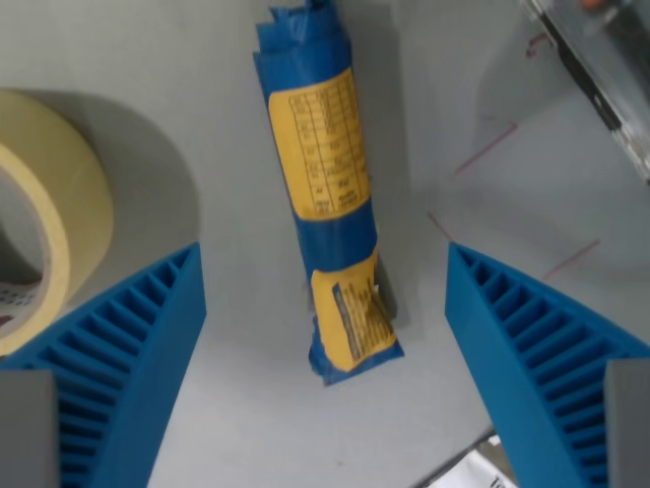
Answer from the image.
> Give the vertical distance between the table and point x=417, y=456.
0 millimetres
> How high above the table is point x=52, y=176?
39 millimetres
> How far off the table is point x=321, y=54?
32 millimetres
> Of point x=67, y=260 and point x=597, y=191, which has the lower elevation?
point x=597, y=191
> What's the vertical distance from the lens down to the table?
251 millimetres
